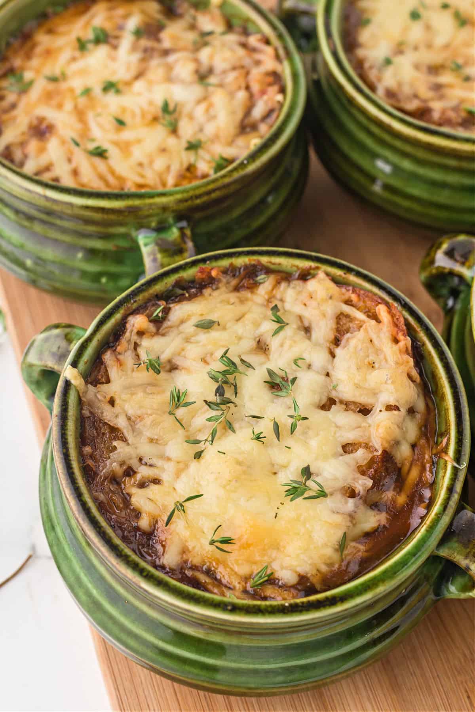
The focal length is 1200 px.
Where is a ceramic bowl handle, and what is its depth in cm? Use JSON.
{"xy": [48, 359], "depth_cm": 36.8}
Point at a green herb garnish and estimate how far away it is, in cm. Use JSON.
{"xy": [303, 487], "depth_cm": 33.7}
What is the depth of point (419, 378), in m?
0.367
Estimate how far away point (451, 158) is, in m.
0.434
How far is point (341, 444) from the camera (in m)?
0.350
